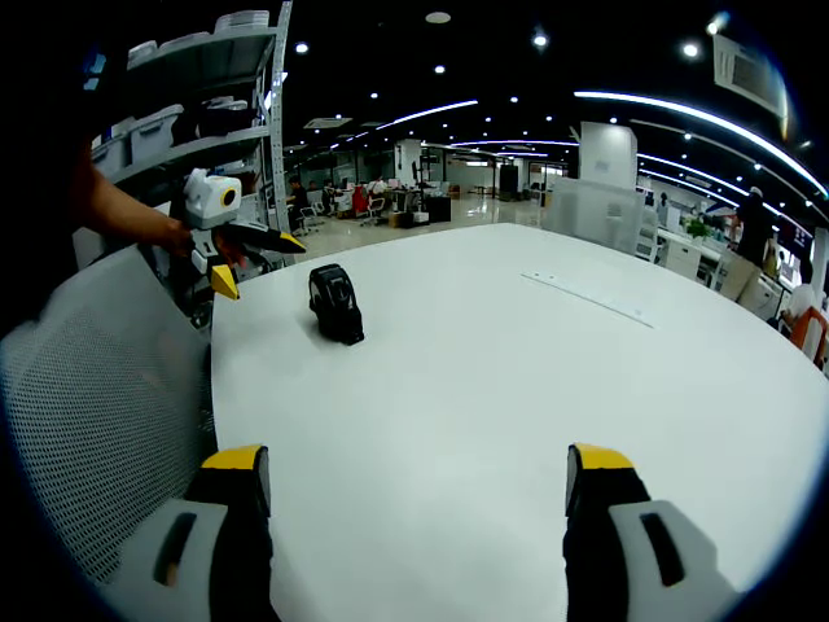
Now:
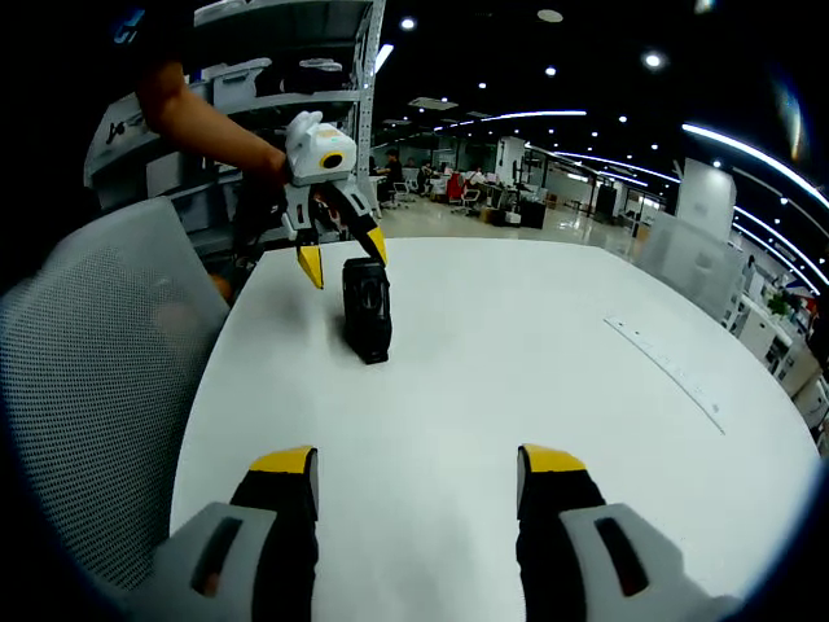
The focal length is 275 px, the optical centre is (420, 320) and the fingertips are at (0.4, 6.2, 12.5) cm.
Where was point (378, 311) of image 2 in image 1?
[348, 302]
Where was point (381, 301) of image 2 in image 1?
[349, 293]
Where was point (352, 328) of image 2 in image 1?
[329, 321]
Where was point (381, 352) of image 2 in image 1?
[359, 332]
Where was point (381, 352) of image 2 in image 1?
[359, 332]
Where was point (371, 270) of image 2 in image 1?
[335, 272]
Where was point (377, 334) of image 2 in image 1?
[353, 320]
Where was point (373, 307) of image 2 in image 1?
[345, 299]
